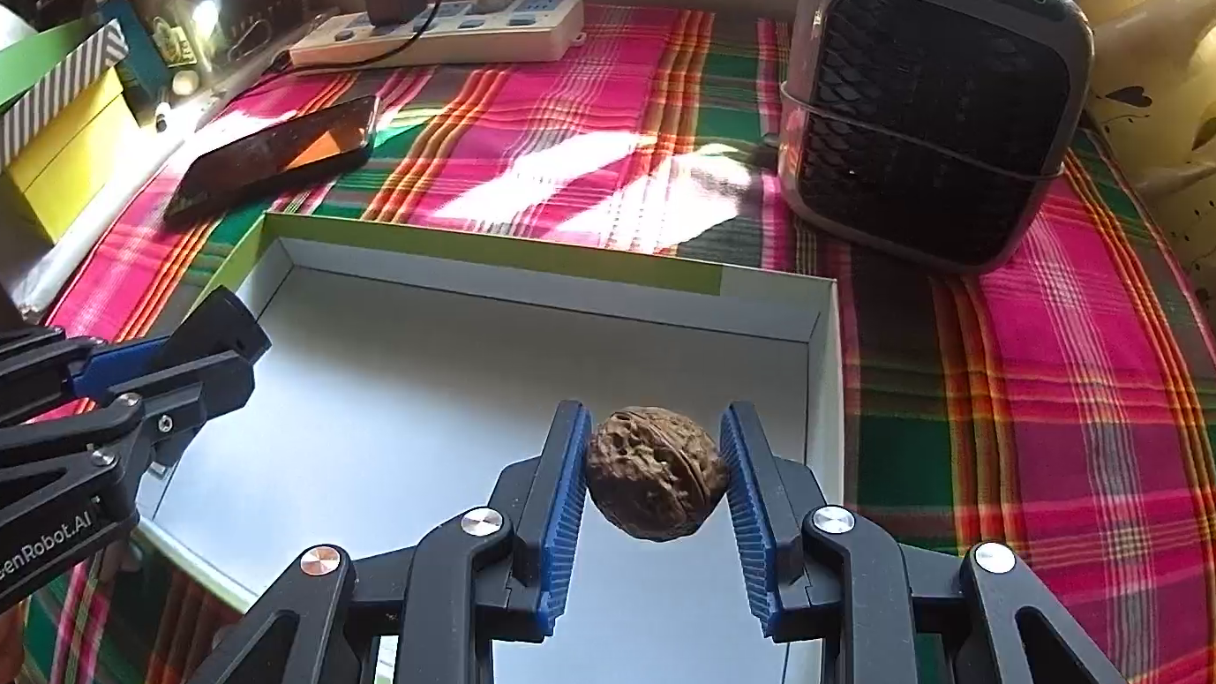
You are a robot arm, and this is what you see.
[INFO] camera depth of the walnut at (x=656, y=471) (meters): 0.103
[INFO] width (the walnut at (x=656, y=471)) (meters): 0.029
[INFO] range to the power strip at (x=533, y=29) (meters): 0.337
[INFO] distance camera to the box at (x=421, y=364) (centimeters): 18.9
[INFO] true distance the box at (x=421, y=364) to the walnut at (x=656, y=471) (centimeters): 12.3
